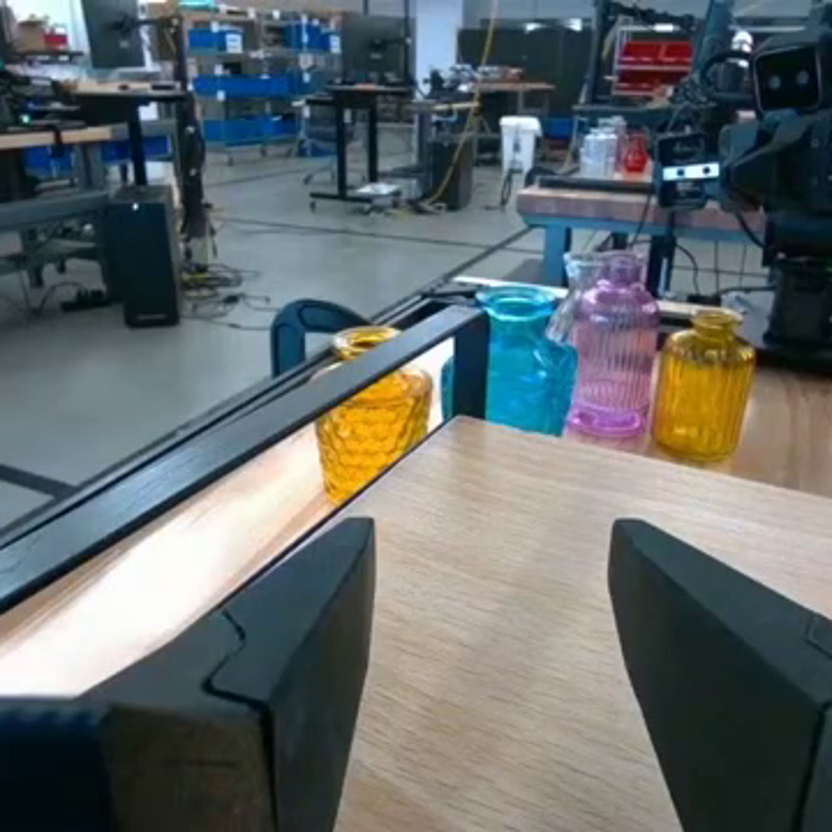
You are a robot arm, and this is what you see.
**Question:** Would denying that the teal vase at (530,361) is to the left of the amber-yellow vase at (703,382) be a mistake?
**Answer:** Yes.

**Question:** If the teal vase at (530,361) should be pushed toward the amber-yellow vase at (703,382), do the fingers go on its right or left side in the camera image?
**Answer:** Left.

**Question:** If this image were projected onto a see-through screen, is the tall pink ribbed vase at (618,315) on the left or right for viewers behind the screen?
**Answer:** Left.

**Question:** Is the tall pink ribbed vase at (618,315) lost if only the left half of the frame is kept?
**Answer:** Yes.

